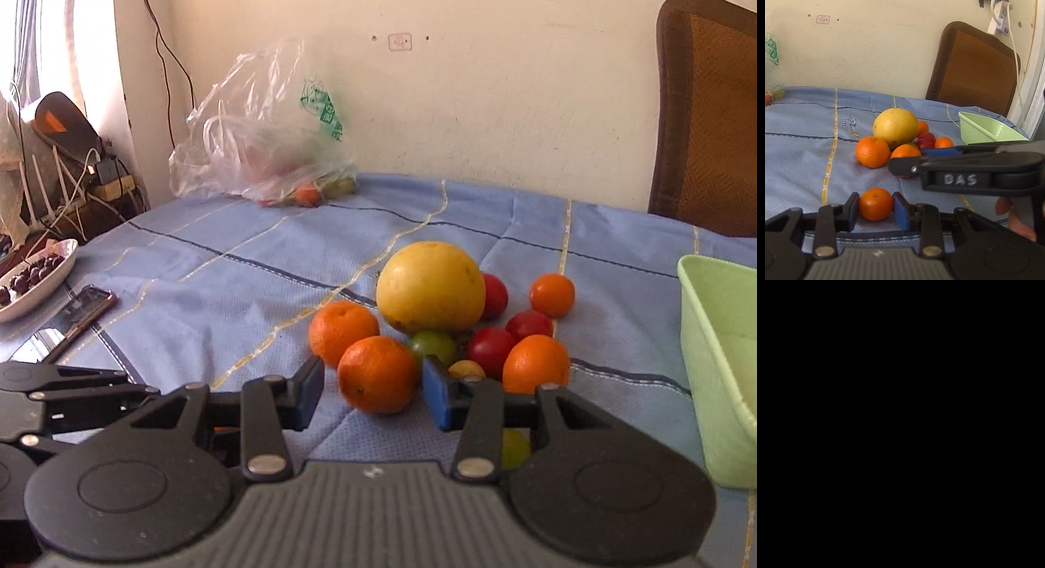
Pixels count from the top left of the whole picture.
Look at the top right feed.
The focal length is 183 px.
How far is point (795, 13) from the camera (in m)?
0.328
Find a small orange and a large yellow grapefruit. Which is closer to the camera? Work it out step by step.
Small orange: at (876, 204), depth ≈ 13.6 cm
Large yellow grapefruit: at (895, 127), depth ≈ 23.5 cm
Comparison: 13.6 < 23.5
Closer: small orange
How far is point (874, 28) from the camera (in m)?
0.394
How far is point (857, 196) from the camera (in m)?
0.138
